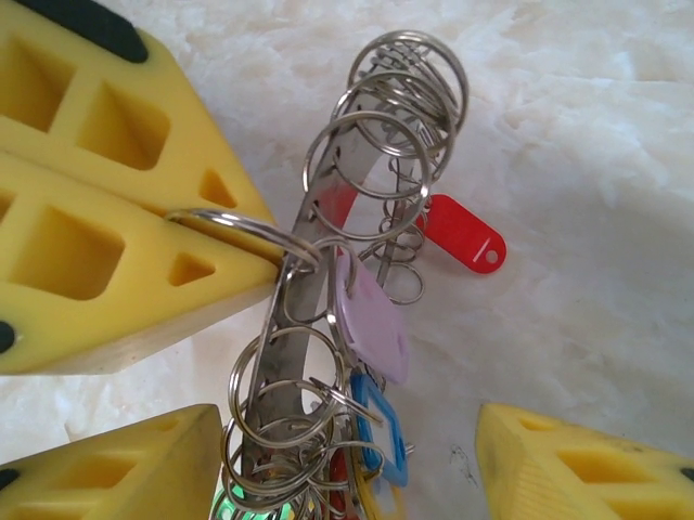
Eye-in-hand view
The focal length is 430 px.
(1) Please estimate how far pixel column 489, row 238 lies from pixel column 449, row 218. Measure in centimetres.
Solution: 2.0 centimetres
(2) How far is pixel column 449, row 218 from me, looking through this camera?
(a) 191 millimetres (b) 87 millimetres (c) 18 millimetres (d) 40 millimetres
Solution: a
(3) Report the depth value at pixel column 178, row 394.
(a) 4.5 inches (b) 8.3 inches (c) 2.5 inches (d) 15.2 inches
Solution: b
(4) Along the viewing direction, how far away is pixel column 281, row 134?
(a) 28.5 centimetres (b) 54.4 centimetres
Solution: a
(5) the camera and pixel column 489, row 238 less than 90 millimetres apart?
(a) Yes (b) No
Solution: b
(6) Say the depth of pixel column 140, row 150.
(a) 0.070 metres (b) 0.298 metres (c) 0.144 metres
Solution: a
